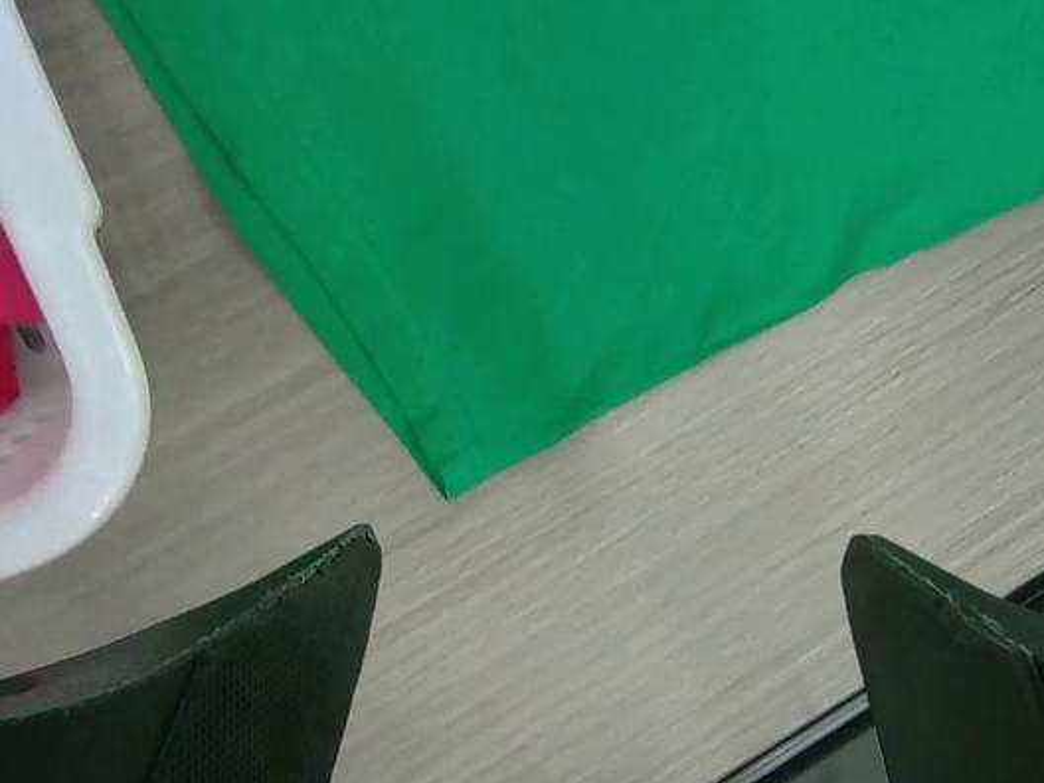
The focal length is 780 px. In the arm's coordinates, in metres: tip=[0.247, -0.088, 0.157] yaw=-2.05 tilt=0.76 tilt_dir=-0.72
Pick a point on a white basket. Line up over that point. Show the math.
White basket: at (76, 432)
Going straight down, the gripper lands at: (533, 441)
Gap right in the image ~ -0.105 m
Gap up in the image ~ 0.019 m
Image right, in the arm's axes = (cos(yaw), sin(yaw)) = (cos(-2.05), sin(-2.05)) = (-0.461, -0.887)
Image up, in the arm's axes = (-sin(yaw), cos(yaw)) = (0.887, -0.461)
Move = gap right * image right + gap up * image up = -0.105 * (-0.461, -0.887) + 0.019 * (0.887, -0.461) = (0.065, 0.084) m
New position = tip + move = (0.247, -0.088) + (0.065, 0.084) = (0.312, -0.004) m
Length of the move = sqrt(0.065**2 + 0.084**2) = 0.106 m
Already lined up (within 0.02 m)? 0.106 >= 0.02, so no
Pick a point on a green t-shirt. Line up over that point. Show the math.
Green t-shirt: at (528, 188)
Going straight down, the gripper lands at: (533, 441)
Gap right in the image ~ -0.001 m
Gap up in the image ~ 0.089 m
Image right, in the arm's axes = (cos(yaw), sin(yaw)) = (cos(-2.05), sin(-2.05)) = (-0.461, -0.887)
Image up, in the arm's axes = (-sin(yaw), cos(yaw)) = (0.887, -0.461)
Move = gap right * image right + gap up * image up = -0.001 * (-0.461, -0.887) + 0.089 * (0.887, -0.461) = (0.079, -0.040) m
New position = tip + move = (0.247, -0.088) + (0.079, -0.040) = (0.326, -0.128) m
Length of the move = sqrt(0.079**2 + (-0.040)**2) = 0.089 m
Already lined up (within 0.02 m)? 0.089 >= 0.02, so no
